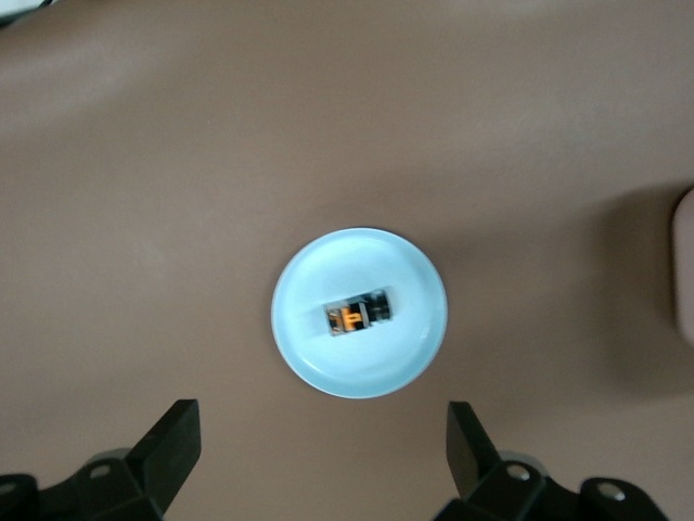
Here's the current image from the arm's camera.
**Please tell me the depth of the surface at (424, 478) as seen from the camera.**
0.499 m

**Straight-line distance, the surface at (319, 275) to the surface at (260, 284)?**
0.065 m

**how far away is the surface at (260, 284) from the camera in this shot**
0.456 m

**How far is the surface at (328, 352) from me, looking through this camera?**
0.462 m

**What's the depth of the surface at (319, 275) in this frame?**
0.450 m

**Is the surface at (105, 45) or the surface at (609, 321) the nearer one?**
the surface at (105, 45)

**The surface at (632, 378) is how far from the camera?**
0.503 m

